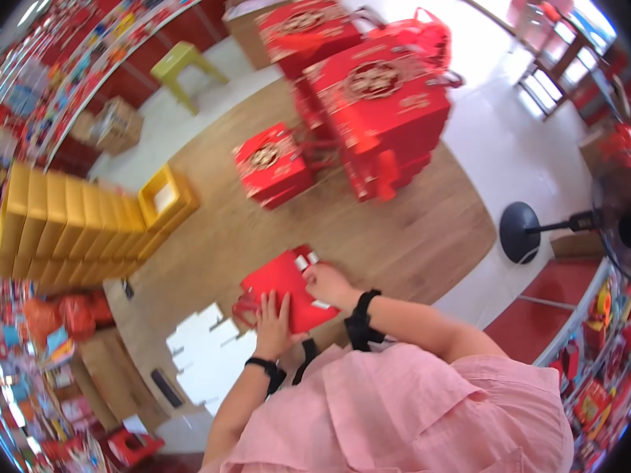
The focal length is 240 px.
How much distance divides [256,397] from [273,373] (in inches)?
3.35

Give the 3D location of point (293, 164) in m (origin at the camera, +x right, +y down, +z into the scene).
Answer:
(-0.044, -0.147, 0.482)

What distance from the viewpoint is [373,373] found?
24.6cm

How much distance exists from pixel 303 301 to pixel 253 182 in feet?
0.94

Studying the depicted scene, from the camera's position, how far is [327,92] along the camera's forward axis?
251 mm

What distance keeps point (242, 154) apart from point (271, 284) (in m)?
0.32

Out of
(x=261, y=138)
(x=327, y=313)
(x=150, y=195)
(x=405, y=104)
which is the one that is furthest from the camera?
(x=150, y=195)

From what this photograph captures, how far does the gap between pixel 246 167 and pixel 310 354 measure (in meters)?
0.46

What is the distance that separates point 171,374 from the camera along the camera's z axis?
59.8 cm

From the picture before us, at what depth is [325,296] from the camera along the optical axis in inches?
16.68

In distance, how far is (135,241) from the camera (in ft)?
1.76

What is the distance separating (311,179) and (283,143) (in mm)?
138

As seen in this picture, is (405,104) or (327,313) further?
(327,313)

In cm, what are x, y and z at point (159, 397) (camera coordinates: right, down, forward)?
(-56.7, 59.3, 60.1)

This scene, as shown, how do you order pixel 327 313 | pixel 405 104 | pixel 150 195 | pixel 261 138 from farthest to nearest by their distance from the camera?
pixel 150 195 → pixel 327 313 → pixel 261 138 → pixel 405 104

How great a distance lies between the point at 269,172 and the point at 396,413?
47.0 centimetres

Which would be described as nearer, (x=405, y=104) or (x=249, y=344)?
(x=405, y=104)

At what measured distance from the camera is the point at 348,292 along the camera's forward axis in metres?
0.41

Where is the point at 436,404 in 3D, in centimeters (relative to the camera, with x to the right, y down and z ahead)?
(11.0, 14.9, 15.9)

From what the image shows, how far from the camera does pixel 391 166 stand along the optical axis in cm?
30.1

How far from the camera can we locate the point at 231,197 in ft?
2.10

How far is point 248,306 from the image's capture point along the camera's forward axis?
23.16 inches
